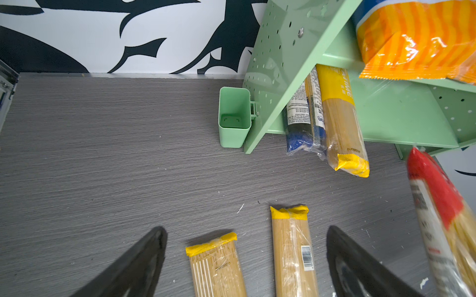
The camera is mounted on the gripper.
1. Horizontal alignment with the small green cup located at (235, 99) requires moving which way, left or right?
left
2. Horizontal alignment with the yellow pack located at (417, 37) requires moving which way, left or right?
right
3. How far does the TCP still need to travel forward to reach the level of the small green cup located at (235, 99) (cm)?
30.9
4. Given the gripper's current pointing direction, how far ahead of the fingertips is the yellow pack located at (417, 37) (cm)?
10.6
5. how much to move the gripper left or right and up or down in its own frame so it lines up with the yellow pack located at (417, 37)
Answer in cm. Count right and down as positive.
15.5, -9.9
